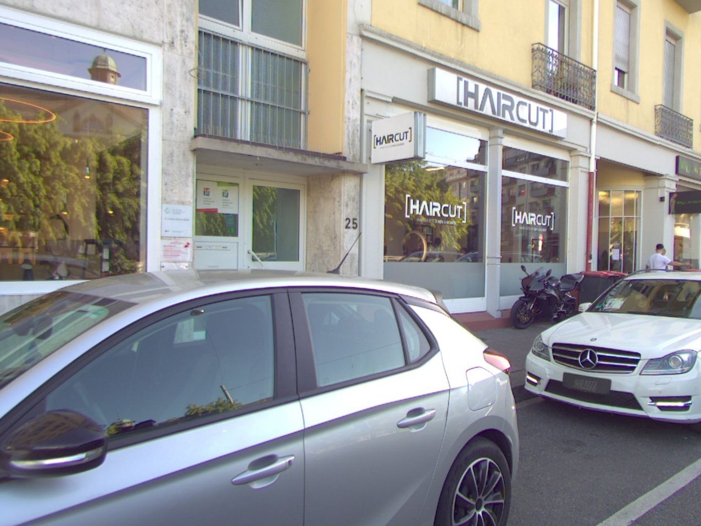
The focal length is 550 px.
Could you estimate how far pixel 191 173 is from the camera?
7.23 meters

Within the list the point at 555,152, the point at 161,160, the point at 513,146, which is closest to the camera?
the point at 161,160

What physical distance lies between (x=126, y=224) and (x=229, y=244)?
4.35ft

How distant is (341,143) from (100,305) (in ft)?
19.9

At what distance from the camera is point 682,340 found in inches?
188

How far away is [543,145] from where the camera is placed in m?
11.2

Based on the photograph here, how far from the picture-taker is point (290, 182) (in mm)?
8191

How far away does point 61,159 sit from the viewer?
10236 mm

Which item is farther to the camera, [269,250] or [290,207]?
[269,250]

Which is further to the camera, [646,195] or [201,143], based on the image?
[646,195]

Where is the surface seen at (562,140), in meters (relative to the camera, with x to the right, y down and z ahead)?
(4.48, -2.49, 11.30)

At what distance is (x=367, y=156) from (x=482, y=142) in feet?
10.5

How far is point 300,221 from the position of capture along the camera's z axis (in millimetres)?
8214

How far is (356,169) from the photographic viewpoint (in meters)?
7.82

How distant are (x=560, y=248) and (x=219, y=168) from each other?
7.98 metres

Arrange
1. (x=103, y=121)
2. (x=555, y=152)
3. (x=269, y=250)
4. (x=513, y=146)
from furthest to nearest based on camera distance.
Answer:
(x=555, y=152)
(x=513, y=146)
(x=269, y=250)
(x=103, y=121)

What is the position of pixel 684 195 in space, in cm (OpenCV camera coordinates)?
(926, -180, 1473)

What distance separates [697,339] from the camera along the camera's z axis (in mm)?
4754

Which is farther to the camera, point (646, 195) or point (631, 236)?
point (631, 236)

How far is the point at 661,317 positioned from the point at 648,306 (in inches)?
63.1

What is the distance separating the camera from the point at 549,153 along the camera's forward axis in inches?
451

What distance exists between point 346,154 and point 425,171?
907 cm

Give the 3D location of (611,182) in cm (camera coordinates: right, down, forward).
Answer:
(736, -220, 1506)
